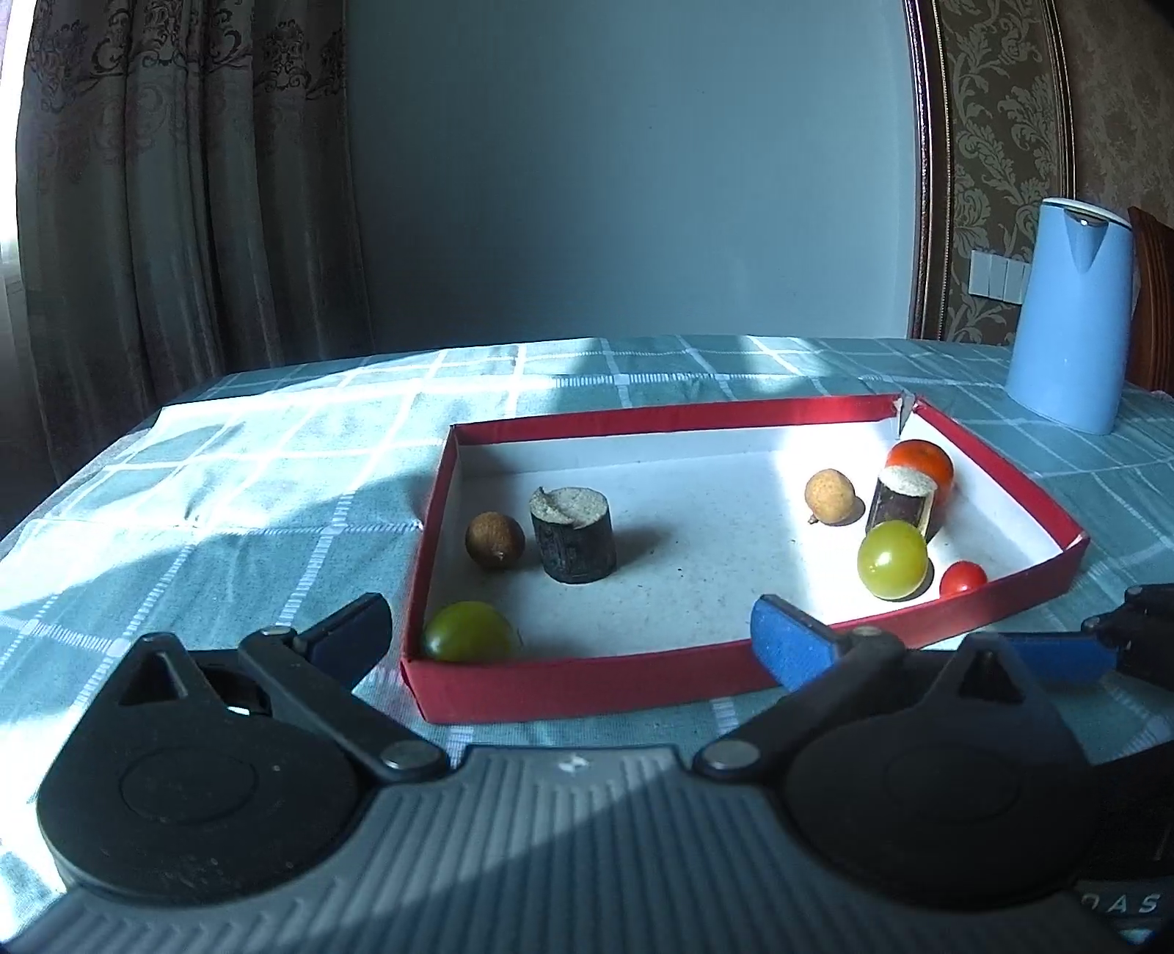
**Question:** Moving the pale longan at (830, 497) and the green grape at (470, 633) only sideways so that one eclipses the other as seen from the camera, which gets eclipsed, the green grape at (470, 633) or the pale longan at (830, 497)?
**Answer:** the pale longan

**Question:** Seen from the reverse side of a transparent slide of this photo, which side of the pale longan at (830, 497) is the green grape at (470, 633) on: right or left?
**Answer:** right

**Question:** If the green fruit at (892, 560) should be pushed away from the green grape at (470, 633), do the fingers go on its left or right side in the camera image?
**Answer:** left

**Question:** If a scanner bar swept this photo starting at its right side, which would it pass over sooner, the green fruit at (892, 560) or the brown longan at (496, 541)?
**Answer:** the green fruit

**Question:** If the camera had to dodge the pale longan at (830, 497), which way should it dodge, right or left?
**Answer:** left

